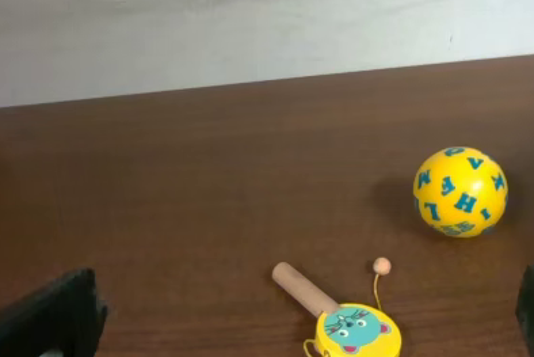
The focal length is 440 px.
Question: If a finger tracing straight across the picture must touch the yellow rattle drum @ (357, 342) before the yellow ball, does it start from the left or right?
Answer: Left.

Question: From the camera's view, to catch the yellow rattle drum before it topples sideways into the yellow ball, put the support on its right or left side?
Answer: Right.

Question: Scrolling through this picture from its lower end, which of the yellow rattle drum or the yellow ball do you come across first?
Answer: The yellow rattle drum.

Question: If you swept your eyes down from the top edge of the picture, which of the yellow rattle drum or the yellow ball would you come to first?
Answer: The yellow ball.

